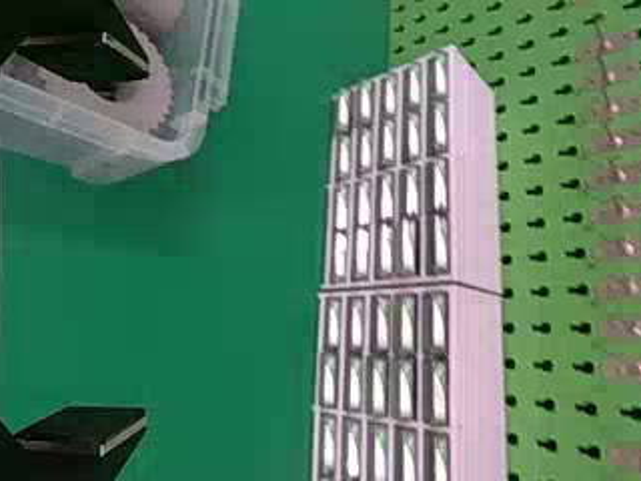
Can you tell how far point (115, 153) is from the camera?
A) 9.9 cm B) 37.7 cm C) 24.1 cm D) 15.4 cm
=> B
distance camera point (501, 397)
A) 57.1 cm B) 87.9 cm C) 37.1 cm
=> A
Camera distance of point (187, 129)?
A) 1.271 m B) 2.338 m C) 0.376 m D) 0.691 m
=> C
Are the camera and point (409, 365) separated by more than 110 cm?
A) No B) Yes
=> A
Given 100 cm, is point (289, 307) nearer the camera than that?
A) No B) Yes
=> B
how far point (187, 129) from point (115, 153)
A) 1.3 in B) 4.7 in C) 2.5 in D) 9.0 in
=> C
